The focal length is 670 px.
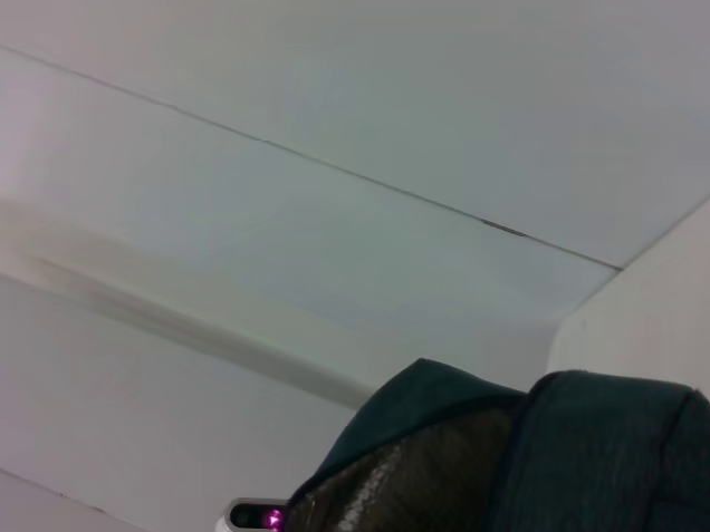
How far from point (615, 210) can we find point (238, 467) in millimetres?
921

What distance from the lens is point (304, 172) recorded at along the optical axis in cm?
67.9

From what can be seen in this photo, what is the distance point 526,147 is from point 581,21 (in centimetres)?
12.9

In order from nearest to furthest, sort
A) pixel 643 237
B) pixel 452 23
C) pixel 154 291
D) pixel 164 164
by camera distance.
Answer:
1. pixel 452 23
2. pixel 643 237
3. pixel 164 164
4. pixel 154 291

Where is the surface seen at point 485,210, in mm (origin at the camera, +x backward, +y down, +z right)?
(-641, -53, 124)

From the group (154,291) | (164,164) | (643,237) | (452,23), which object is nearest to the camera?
(452,23)

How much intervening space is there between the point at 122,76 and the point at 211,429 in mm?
800

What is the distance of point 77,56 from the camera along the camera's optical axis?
2.079 feet

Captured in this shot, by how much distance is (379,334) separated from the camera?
0.987m

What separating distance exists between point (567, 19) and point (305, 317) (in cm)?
67.2

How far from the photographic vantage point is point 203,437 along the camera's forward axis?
1.272 m

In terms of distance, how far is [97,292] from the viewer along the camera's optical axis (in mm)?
1277

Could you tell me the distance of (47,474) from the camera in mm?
1255

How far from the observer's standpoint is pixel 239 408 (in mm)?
1277

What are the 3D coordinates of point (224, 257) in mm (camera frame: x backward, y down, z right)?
(-922, -12, -177)

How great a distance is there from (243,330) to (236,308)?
10.5 cm

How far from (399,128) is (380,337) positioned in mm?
477

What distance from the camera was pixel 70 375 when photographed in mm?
1270

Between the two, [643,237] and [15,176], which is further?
[15,176]

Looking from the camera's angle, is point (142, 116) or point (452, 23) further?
point (142, 116)

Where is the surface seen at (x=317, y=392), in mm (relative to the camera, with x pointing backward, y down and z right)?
(-1285, 240, -71)

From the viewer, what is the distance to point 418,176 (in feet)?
2.058

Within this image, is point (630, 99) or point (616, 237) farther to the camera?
point (616, 237)
